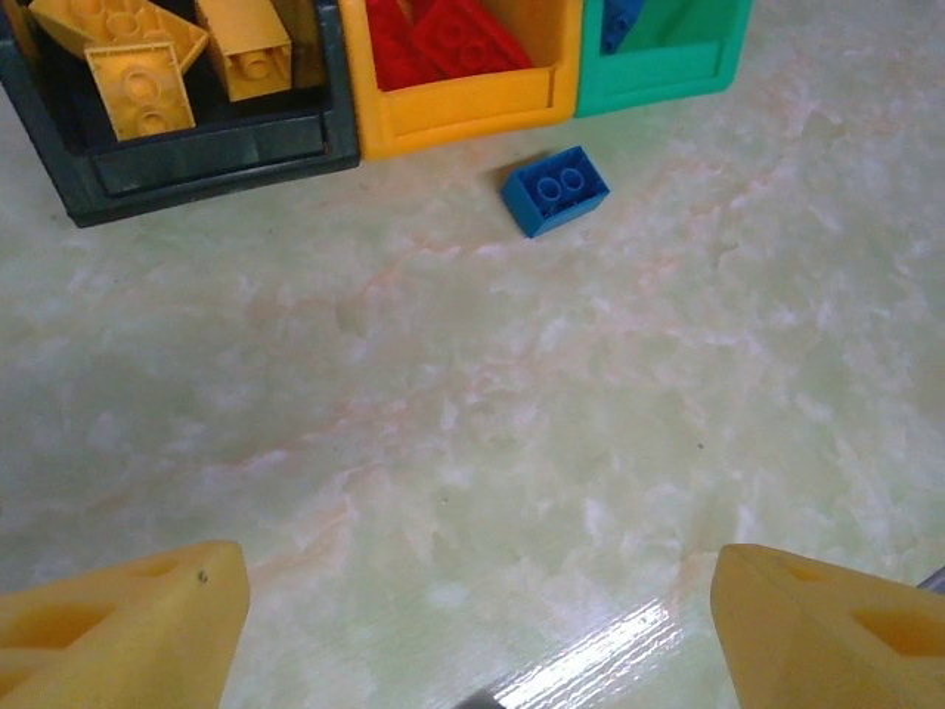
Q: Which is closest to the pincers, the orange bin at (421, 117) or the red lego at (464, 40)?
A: orange bin
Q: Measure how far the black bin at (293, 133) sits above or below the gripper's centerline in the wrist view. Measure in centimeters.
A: 3.4 up
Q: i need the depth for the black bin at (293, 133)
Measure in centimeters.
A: 24.9
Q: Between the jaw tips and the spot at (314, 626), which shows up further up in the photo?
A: the jaw tips
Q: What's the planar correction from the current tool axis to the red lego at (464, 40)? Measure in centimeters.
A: 1.0 to the left / 6.9 up
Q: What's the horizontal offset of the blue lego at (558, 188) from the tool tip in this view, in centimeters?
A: 4.0 to the right
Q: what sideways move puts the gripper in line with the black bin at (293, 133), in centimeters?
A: 8.2 to the left
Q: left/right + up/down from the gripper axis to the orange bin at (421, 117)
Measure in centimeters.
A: 2.9 to the left / 3.7 up
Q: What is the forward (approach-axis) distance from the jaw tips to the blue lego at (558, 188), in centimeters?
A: 24.1
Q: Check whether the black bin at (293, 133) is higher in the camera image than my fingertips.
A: yes
